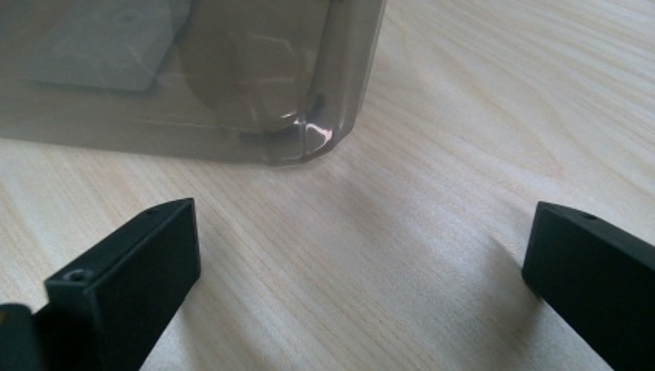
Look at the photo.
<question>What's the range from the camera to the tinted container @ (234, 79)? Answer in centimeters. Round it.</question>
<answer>Approximately 13 centimeters.</answer>
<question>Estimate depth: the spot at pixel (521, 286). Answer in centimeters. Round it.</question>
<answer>The camera is 9 centimeters from the spot at pixel (521, 286).</answer>
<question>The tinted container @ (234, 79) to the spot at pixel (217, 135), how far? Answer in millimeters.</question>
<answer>Somewhere around 26 millimeters.</answer>
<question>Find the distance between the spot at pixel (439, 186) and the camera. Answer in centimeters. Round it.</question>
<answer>It's about 11 centimeters away.</answer>
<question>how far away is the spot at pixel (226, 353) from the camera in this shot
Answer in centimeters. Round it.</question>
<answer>Around 9 centimeters.</answer>
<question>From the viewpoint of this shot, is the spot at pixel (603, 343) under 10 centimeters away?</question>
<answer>Yes.</answer>
